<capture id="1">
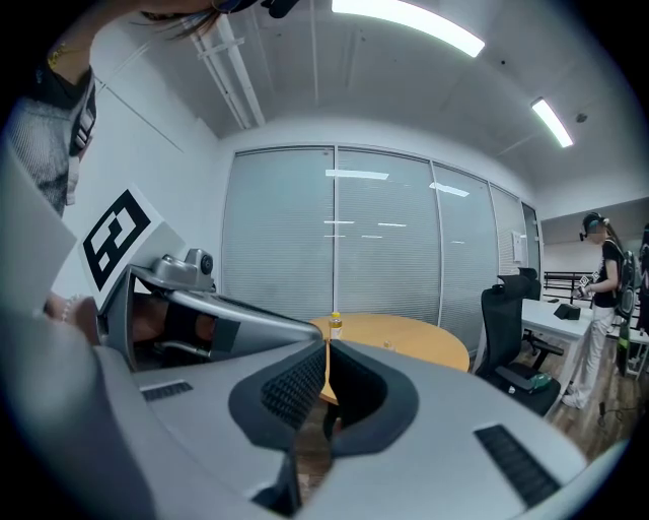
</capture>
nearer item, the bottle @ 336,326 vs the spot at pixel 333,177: The bottle @ 336,326
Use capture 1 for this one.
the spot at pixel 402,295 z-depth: 134 cm
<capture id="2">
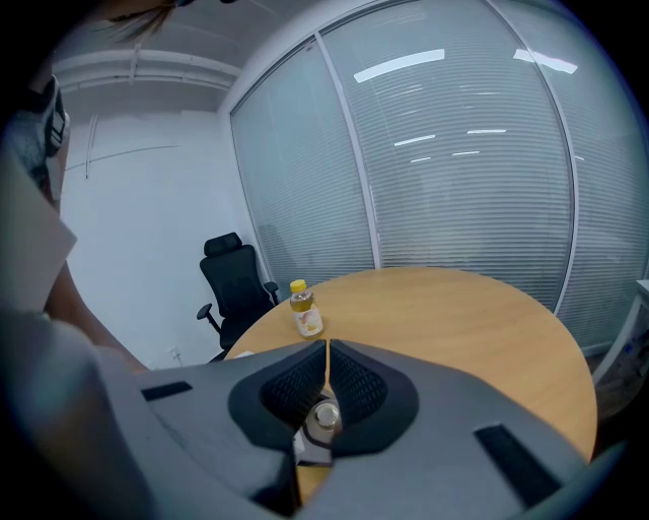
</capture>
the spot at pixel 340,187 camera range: 80 cm
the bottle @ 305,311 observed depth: 40 cm
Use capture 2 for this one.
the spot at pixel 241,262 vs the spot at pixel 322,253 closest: The spot at pixel 322,253
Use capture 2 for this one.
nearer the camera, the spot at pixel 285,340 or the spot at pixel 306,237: The spot at pixel 285,340
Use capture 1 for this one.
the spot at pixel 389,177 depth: 136 cm
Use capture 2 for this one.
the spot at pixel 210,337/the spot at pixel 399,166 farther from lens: The spot at pixel 210,337
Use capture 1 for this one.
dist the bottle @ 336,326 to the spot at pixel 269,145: 174 cm
